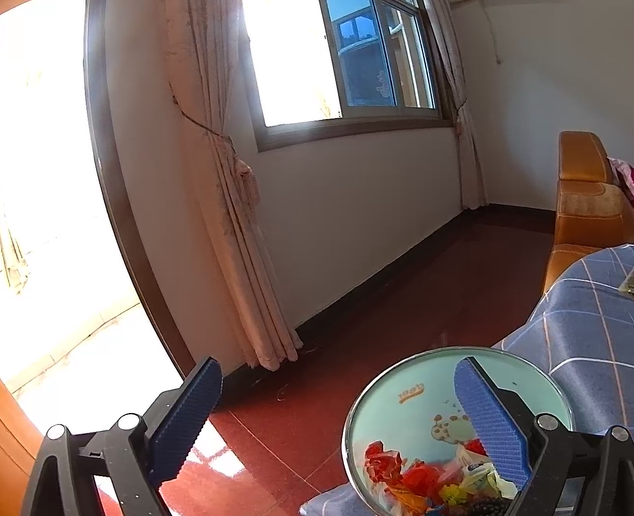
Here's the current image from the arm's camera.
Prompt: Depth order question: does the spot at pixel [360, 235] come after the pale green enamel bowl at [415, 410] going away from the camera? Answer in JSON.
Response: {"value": true}

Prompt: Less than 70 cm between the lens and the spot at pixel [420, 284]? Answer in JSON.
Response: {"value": false}

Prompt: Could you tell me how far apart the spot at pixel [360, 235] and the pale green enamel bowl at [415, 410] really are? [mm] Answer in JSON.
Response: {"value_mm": 1237}

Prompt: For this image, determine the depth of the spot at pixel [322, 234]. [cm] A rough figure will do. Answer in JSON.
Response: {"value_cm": 135}

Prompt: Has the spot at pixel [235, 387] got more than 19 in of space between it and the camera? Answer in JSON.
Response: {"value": true}

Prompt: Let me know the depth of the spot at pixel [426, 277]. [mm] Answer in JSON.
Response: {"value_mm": 1734}

